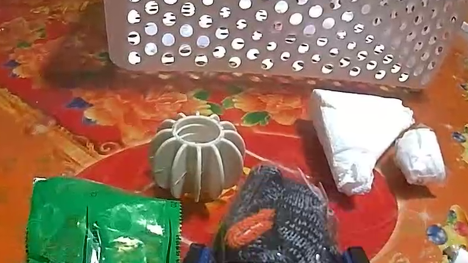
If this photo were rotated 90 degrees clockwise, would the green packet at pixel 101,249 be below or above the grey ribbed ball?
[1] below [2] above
2
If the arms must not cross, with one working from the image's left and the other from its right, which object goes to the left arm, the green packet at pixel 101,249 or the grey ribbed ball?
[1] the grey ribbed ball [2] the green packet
2
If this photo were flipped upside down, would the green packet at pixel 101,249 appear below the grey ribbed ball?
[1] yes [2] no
2
